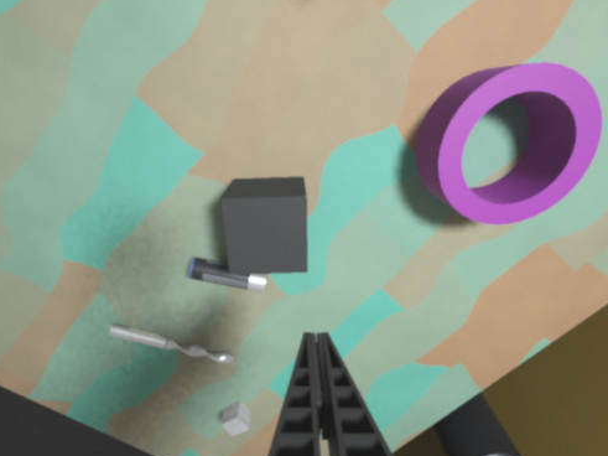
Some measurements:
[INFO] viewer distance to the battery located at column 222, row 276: 11.7 inches
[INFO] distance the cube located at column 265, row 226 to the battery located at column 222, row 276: 3.5 inches
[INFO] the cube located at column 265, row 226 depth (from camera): 9.3 inches
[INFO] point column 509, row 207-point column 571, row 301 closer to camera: Point column 509, row 207
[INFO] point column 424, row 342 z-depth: 14.1 inches
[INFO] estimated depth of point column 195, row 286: 12.7 inches
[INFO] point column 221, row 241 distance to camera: 12.0 inches
